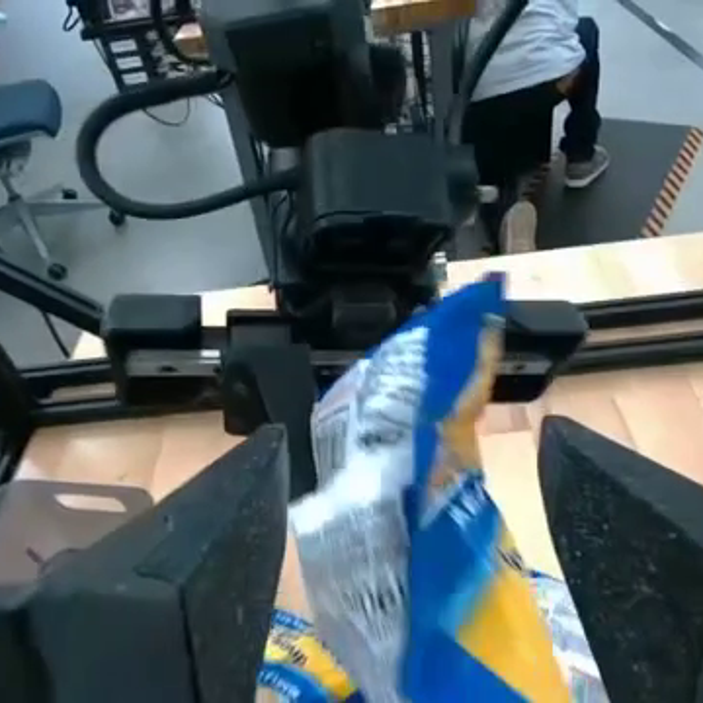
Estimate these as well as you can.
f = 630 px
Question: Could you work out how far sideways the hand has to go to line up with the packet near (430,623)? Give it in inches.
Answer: right by 0.2 in

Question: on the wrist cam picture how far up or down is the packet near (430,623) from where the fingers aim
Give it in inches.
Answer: down by 1.4 in

